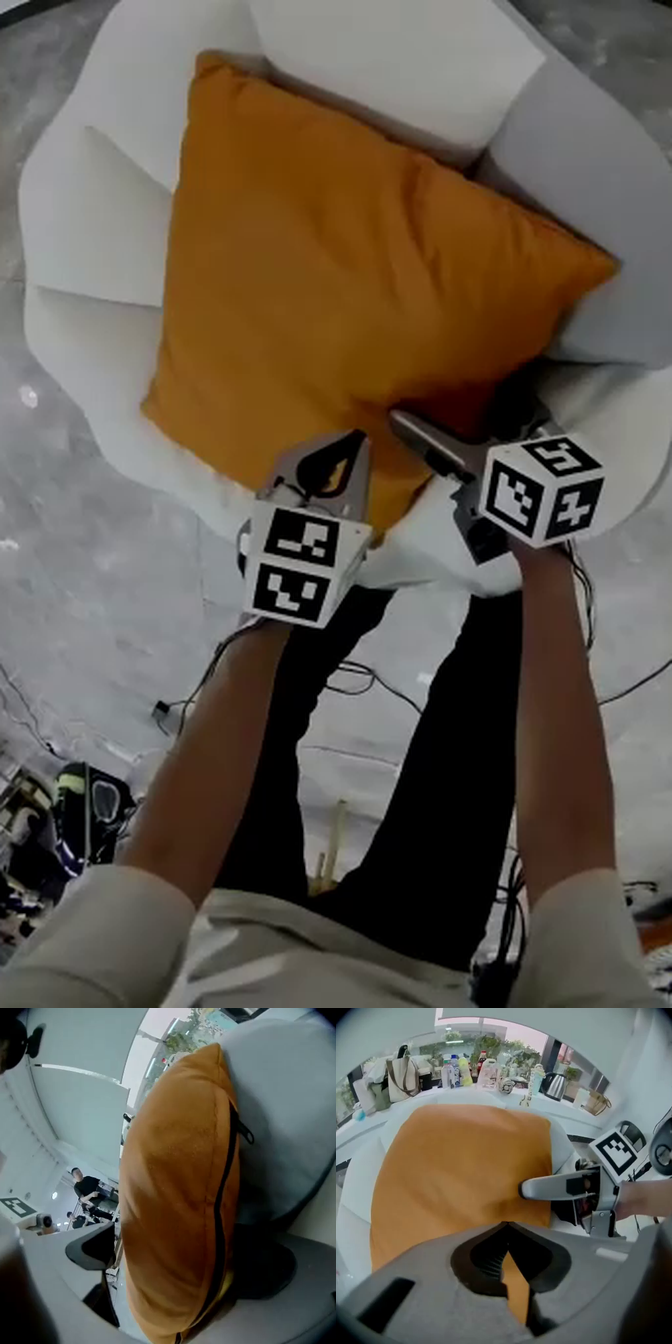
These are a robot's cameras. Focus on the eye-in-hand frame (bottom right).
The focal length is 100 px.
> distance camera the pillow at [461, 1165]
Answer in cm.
I'd say 13.8 centimeters.
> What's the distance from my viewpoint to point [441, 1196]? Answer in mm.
Somewhere near 122 millimeters.
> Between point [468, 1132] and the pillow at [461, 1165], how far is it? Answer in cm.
About 6.2 centimeters apart.
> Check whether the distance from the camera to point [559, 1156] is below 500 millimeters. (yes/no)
yes
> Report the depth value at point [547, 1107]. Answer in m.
It's roughly 0.626 meters from the lens.
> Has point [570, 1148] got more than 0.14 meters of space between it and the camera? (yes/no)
yes
